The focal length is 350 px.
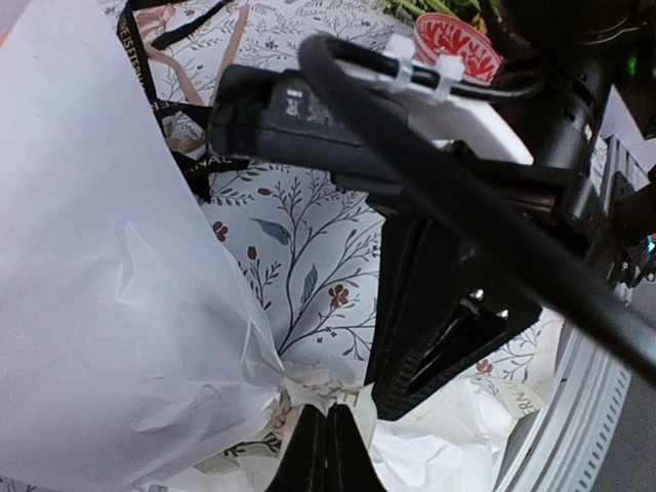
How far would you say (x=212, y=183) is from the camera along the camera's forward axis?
0.820ft

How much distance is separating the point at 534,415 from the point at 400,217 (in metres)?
0.244

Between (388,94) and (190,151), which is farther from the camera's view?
(190,151)

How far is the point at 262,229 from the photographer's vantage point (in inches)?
9.67

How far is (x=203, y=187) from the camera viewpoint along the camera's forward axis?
24.5cm

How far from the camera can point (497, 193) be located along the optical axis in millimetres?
102

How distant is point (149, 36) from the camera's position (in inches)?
11.44

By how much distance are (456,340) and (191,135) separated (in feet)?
0.795

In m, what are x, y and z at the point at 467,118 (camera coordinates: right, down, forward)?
(0.041, -0.035, 0.090)

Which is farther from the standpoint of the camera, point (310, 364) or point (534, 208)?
point (310, 364)

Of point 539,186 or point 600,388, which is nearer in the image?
point 539,186

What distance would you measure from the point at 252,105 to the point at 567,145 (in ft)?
0.362

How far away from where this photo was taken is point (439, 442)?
158 mm

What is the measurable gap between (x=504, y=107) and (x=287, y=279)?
17.1 cm

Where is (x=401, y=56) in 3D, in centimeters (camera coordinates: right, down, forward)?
(1.9, -4.5, 7.6)

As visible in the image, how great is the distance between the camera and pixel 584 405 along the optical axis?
249 mm

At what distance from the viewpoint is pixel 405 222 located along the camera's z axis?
0.407 ft

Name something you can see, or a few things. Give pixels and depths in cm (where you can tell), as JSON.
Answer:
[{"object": "lettered black ribbon", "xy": [138, 72]}, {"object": "paper", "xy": [103, 308]}, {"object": "red-and-white disc", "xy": [456, 46], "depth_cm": 35.2}]
